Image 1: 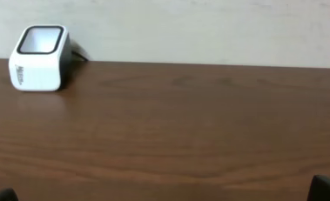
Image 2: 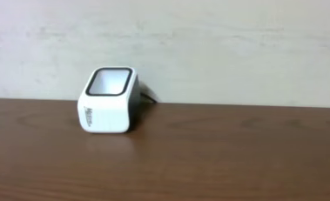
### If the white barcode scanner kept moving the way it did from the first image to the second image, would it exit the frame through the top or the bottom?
the bottom

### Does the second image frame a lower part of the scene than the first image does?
no

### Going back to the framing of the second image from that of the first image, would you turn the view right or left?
left

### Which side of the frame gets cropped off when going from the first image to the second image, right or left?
right

